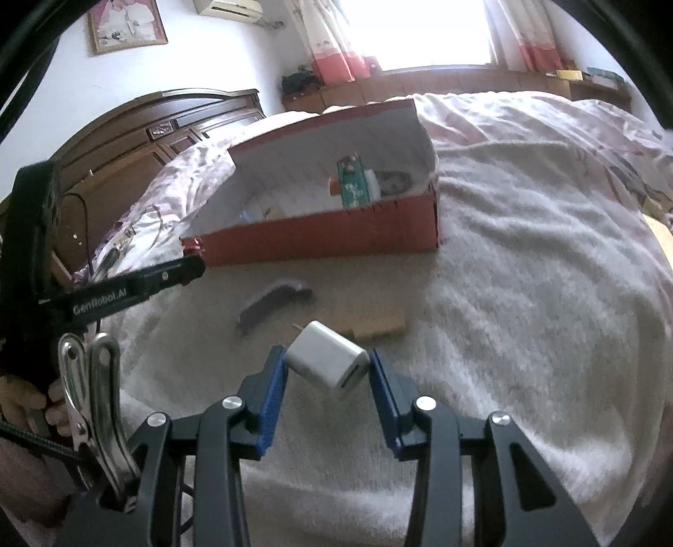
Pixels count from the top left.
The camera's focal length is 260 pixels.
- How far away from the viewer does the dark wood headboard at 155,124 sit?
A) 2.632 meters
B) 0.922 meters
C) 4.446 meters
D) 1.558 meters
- B
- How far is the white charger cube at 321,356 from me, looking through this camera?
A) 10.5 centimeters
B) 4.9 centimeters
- A
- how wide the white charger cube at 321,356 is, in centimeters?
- 2.4 centimeters
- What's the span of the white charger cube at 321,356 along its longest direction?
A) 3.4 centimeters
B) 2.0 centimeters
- A
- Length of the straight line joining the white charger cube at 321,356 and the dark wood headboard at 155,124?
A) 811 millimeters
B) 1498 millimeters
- B
